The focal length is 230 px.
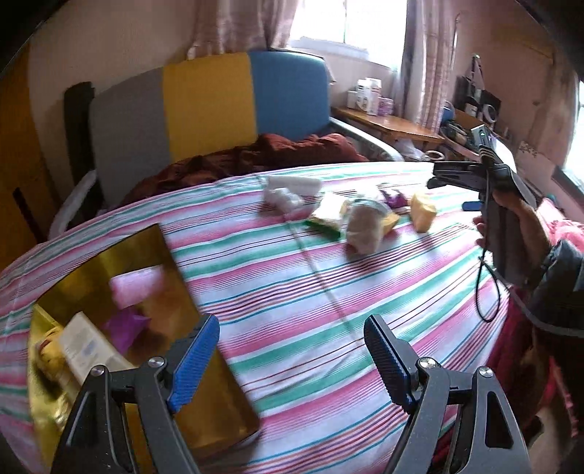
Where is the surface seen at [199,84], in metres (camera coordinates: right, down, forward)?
(-0.371, -0.694, 0.655)

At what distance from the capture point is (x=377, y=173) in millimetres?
519

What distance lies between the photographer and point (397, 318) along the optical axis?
0.775ft

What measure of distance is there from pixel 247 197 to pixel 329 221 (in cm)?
16.3

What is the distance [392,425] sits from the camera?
14.9cm

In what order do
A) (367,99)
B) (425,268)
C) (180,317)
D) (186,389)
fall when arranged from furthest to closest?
(367,99) → (425,268) → (180,317) → (186,389)

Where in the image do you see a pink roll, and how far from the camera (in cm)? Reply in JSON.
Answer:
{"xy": [137, 288], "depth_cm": 19.9}

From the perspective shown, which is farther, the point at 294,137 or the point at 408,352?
the point at 294,137

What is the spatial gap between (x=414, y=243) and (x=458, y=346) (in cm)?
19.1

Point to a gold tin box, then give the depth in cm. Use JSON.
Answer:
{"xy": [188, 389], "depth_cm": 7.0}

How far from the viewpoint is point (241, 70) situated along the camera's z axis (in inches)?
27.02

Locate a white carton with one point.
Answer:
(89, 350)

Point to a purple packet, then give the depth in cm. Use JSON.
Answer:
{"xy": [126, 326], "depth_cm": 18.6}

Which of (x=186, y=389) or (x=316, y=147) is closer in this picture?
(x=186, y=389)

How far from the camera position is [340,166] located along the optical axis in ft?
1.73

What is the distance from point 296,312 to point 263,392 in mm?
96

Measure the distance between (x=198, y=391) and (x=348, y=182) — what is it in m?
0.47

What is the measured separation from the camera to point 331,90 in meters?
1.11

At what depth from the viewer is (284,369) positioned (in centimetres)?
19.6

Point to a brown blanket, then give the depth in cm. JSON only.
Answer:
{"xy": [256, 155], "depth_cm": 72.6}

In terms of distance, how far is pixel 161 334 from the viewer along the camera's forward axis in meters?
0.21

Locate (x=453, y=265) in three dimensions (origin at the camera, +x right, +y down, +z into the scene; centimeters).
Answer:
(27.1, 1.8, 30.2)
